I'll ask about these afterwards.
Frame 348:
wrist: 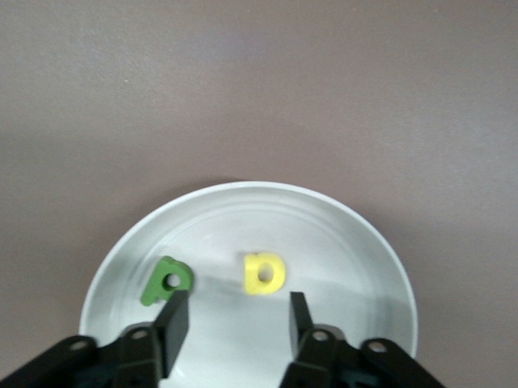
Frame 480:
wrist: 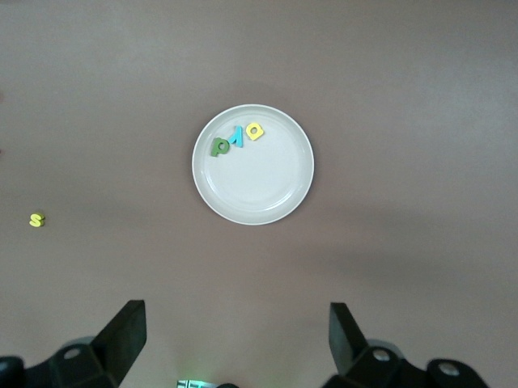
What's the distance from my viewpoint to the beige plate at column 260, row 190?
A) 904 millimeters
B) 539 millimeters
B) 539 millimeters
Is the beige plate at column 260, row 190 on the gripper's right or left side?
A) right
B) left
A) right
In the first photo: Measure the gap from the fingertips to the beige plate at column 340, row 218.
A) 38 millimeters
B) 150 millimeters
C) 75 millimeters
C) 75 millimeters
